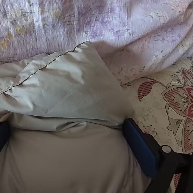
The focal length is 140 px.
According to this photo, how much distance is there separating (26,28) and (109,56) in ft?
0.26

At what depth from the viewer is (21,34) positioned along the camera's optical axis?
0.09 meters

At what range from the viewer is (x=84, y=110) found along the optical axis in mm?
102

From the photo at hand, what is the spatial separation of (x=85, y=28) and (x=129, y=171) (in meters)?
0.13

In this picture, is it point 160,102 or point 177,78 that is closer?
point 160,102

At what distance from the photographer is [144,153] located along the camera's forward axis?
84 millimetres

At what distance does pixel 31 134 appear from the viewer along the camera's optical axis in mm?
105

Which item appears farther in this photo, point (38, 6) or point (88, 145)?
point (88, 145)

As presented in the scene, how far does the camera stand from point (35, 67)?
0.318 feet

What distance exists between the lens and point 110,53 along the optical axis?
4.89 inches

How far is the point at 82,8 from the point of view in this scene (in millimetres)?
94

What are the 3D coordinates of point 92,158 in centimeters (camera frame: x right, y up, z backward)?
(-0.1, -5.0, -10.2)

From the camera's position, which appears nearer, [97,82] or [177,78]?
[97,82]

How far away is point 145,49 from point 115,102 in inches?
2.73

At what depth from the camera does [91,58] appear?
102 mm

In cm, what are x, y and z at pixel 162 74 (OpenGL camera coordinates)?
(10.2, 3.0, -18.6)

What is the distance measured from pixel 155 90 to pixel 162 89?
1.4 centimetres
